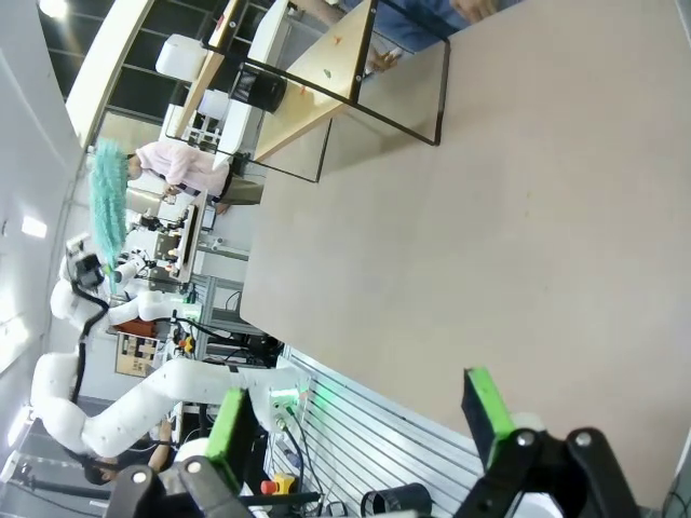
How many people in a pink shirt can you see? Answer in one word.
One
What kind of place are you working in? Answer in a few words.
A robotics lab or workshop
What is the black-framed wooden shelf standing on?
The black-framed wooden shelf is standing on the large beige tabletop.
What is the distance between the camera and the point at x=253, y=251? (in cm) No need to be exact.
121cm.
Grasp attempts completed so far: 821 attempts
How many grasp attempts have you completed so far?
I have completed 821 grasp attempts so far.
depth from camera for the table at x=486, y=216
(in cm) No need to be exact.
45cm.
